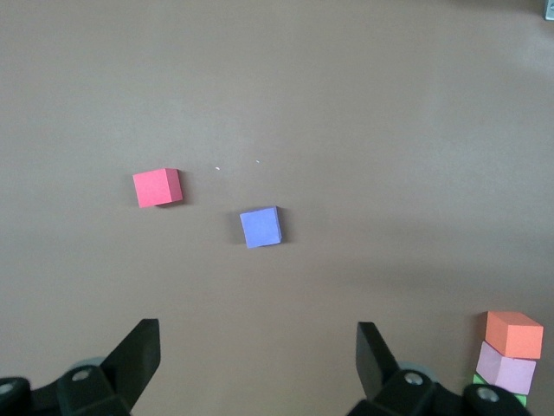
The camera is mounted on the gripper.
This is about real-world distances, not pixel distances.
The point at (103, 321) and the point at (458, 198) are 73.4 cm apart.
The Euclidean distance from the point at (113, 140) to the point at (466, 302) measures 74.4 cm.
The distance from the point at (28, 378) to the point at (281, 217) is 62.5 cm.
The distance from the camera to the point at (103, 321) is 67.5 cm.
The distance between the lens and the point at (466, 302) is 63.9 cm.
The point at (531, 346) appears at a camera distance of 57.5 cm.
